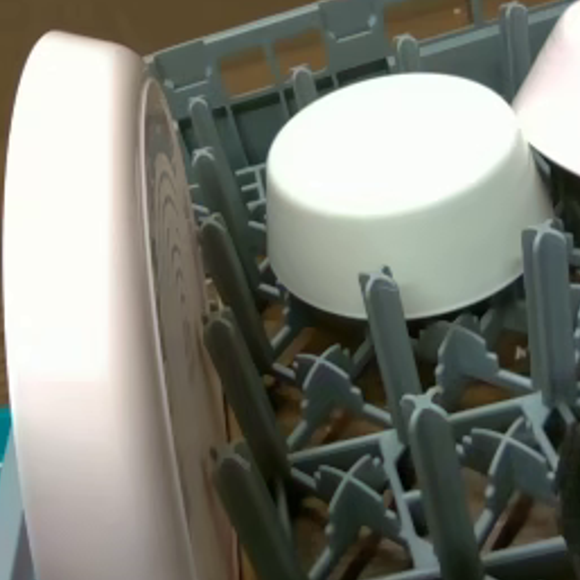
Before I do anything, I need to know how wide the small white bowl at (405, 183) is. I need it in inches. Reply in plain English.

Looks like 4.1 in.

What depth does the camera see the small white bowl at (405, 183) at (inches)? Reply in plain English.

About 10.2 in from the camera.

